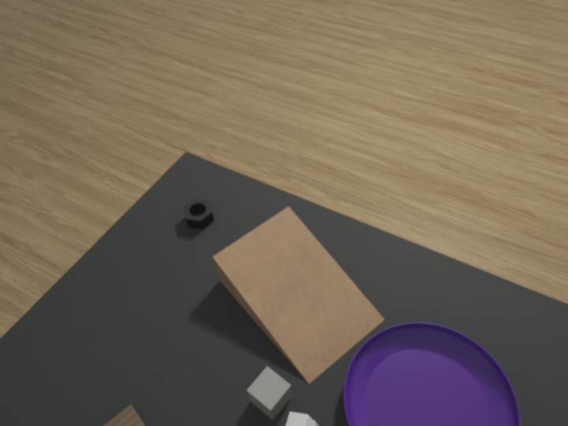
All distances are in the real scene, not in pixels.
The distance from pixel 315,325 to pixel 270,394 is 103 mm.
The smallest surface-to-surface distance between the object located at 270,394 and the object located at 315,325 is 23 mm.
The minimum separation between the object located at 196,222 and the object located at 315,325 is 87 mm.
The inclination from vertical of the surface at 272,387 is 90°.
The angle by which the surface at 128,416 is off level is 0°.
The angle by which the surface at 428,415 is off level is 0°.
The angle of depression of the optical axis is 50°.
